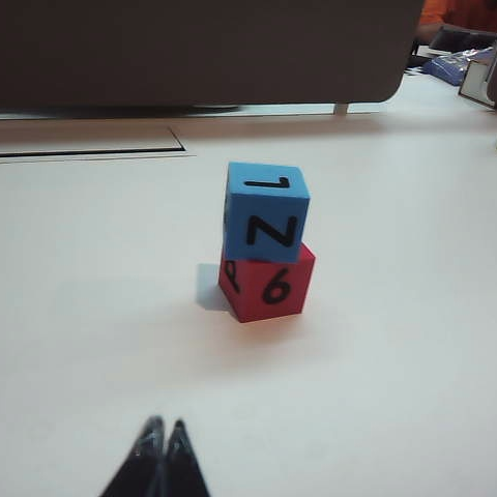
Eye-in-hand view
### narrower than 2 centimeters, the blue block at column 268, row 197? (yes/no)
No.

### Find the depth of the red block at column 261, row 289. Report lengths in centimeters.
32.7

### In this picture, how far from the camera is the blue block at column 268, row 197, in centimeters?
29.1

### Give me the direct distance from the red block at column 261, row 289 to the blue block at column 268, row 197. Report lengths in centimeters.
7.0

